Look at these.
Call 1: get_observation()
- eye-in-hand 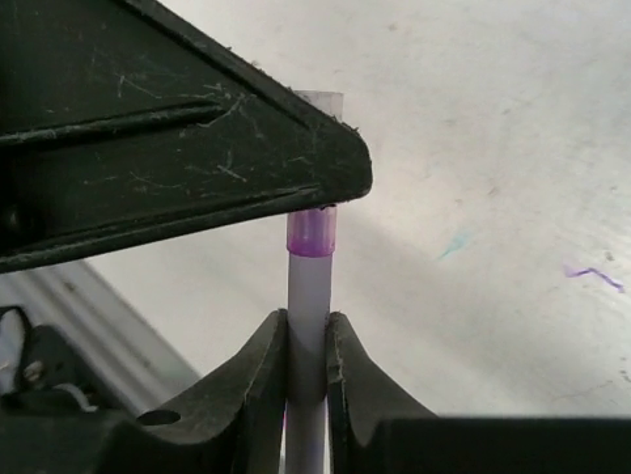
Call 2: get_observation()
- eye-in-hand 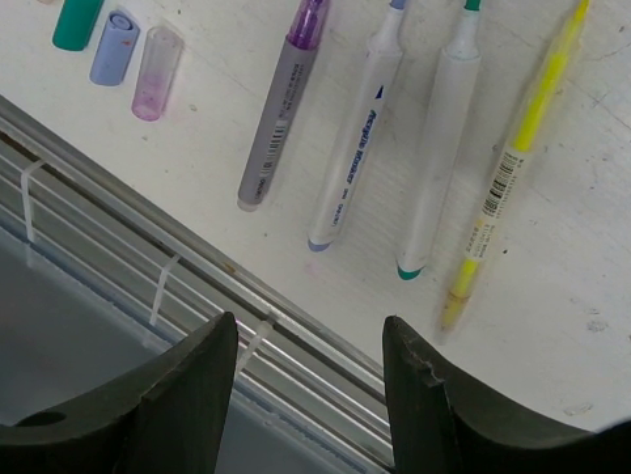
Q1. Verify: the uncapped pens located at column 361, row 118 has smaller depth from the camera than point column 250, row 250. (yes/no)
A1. yes

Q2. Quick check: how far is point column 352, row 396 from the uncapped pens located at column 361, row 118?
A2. 18.5 cm

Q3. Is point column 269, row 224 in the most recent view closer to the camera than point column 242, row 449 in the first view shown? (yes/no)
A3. no

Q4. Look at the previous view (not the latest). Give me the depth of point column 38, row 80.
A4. 10.2 cm

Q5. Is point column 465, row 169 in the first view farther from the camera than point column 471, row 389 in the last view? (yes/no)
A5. yes

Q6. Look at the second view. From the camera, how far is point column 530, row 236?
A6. 18.9 cm

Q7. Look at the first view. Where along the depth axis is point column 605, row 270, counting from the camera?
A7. 24.3 cm

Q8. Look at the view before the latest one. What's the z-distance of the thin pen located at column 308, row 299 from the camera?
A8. 13.2 cm

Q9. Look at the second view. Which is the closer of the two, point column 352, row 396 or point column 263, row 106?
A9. point column 263, row 106

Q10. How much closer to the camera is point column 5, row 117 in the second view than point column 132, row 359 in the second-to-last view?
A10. 10.8 cm

